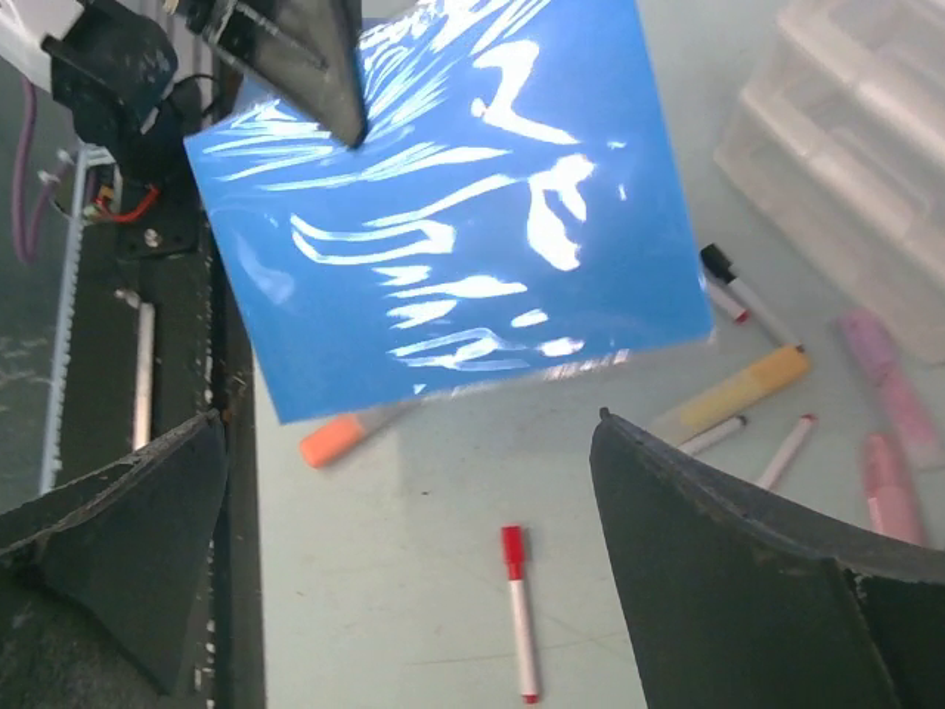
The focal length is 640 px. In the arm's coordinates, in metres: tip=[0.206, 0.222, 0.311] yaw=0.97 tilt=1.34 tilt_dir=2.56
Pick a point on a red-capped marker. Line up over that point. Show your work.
Red-capped marker: at (511, 532)
Going straight down, the gripper lands at: (442, 576)
Gap right in the image ≈ 0.047 m
Gap up in the image ≈ 0.026 m
Image right, in the arm's axes = (cos(yaw), sin(yaw)) = (cos(0.97), sin(0.97)) = (0.565, 0.825)
Image up, in the arm's axes = (-sin(yaw), cos(yaw)) = (-0.825, 0.565)
Move = gap right × image right + gap up × image up = 0.047 × (0.565, 0.825) + 0.026 × (-0.825, 0.565) = (0.005, 0.053) m
New position = tip + move = (0.206, 0.222) + (0.005, 0.053) = (0.211, 0.275) m
Distance to move = √(0.005² + 0.053²) = 0.053 m
Lined up before moving (within 0.02 m)? 0.053 ≥ 0.02, so no
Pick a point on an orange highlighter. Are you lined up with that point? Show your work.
Orange highlighter: at (328, 443)
Going straight down, the gripper lands at: (442, 576)
Gap right in the image ≈ -0.077 m
Gap up in the image ≈ 0.088 m
Image right, in the arm's axes = (cos(yaw), sin(yaw)) = (cos(0.97), sin(0.97)) = (0.565, 0.825)
Image up, in the arm's axes = (-sin(yaw), cos(yaw)) = (-0.825, 0.565)
Move = gap right × image right + gap up × image up = -0.077 × (0.565, 0.825) + 0.088 × (-0.825, 0.565) = (-0.116, -0.014) m
New position = tip + move = (0.206, 0.222) + (-0.116, -0.014) = (0.090, 0.208) m
Distance to move = √((-0.116)² + (-0.014)²) = 0.117 m
Lined up (within 0.02 m)? 0.117 ≥ 0.02, so no
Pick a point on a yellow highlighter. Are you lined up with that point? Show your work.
Yellow highlighter: at (780, 368)
Going straight down, the gripper lands at: (442, 576)
Gap right in the image ≈ 0.240 m
Gap up in the image ≈ 0.132 m
Image right, in the arm's axes = (cos(yaw), sin(yaw)) = (cos(0.97), sin(0.97)) = (0.565, 0.825)
Image up, in the arm's axes = (-sin(yaw), cos(yaw)) = (-0.825, 0.565)
Move = gap right × image right + gap up × image up = 0.240 × (0.565, 0.825) + 0.132 × (-0.825, 0.565) = (0.027, 0.273) m
New position = tip + move = (0.206, 0.222) + (0.027, 0.273) = (0.233, 0.495) m
Distance to move = √(0.027² + 0.273²) = 0.274 m
Lined up (within 0.02 m)? 0.274 ≥ 0.02, so no
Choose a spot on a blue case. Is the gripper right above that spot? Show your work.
Blue case: at (458, 257)
Going straight down, the gripper lands at: (442, 576)
Gap right in the image ≈ 0.015 m
Gap up in the image ≈ 0.111 m
Image right, in the arm's axes = (cos(yaw), sin(yaw)) = (cos(0.97), sin(0.97)) = (0.565, 0.825)
Image up, in the arm's axes = (-sin(yaw), cos(yaw)) = (-0.825, 0.565)
Move = gap right × image right + gap up × image up = 0.015 × (0.565, 0.825) + 0.111 × (-0.825, 0.565) = (-0.083, 0.075) m
New position = tip + move = (0.206, 0.222) + (-0.083, 0.075) = (0.123, 0.297) m
Distance to move = √((-0.083)² + 0.075²) = 0.112 m
Lined up (within 0.02 m)? 0.112 ≥ 0.02, so no
